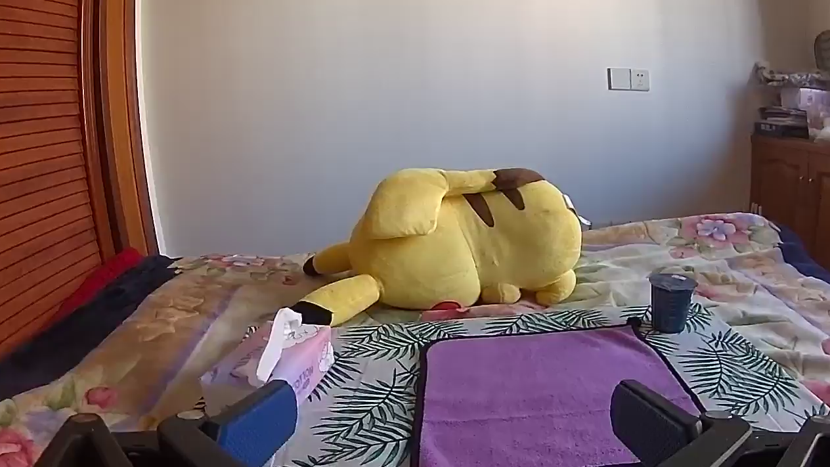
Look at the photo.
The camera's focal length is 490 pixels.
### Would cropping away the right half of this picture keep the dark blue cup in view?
no

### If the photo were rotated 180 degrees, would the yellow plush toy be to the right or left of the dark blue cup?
right

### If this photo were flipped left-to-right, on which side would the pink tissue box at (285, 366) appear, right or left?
right

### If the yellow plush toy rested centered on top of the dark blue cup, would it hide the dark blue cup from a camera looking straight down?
yes

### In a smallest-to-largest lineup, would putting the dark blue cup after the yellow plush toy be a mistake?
yes

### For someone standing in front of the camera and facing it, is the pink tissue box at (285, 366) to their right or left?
right

